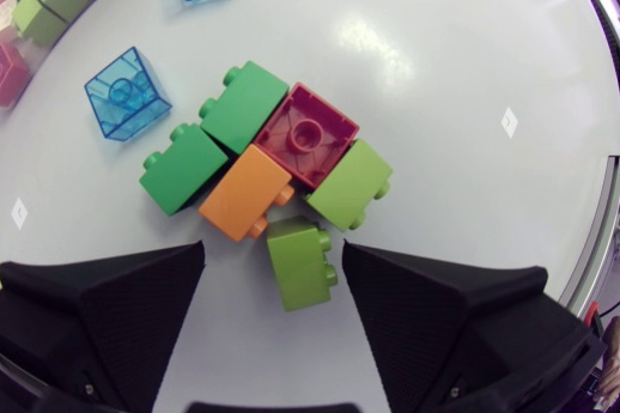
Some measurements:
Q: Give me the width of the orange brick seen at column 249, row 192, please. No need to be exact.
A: 2 centimetres.
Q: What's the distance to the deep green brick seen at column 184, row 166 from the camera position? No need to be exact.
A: 10 centimetres.
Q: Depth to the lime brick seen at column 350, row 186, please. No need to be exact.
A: 10 centimetres.
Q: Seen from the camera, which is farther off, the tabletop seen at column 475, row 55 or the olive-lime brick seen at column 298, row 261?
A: The tabletop.
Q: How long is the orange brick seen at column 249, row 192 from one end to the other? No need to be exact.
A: 3 centimetres.
